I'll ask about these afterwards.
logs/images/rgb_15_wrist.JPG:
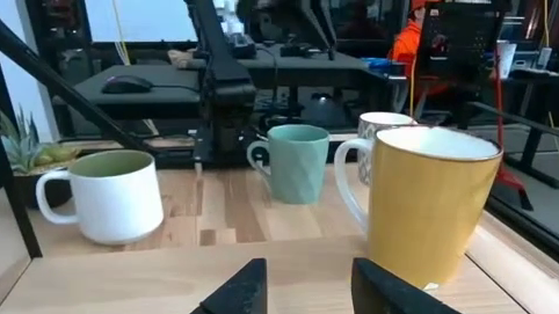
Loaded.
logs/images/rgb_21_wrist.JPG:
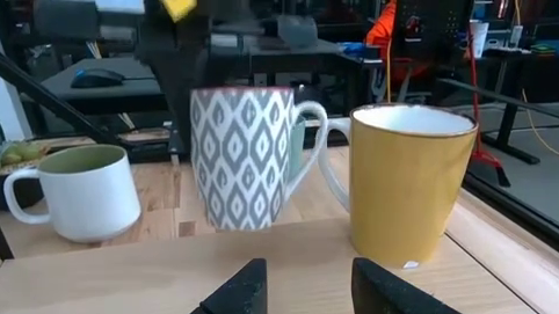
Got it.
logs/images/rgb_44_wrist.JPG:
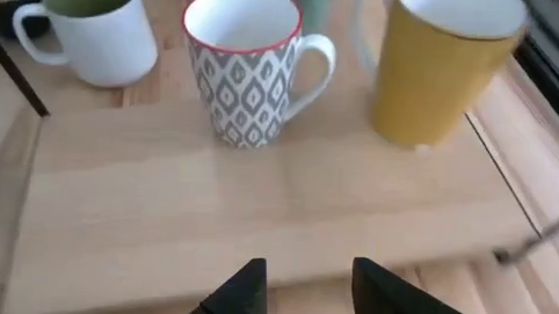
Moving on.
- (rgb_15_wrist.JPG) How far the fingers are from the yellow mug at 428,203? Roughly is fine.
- It measures 0.19 m.
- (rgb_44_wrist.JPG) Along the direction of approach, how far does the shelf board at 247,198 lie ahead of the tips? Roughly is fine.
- The shelf board at 247,198 is 0.20 m ahead.
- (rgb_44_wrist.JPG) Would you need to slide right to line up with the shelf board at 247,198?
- no
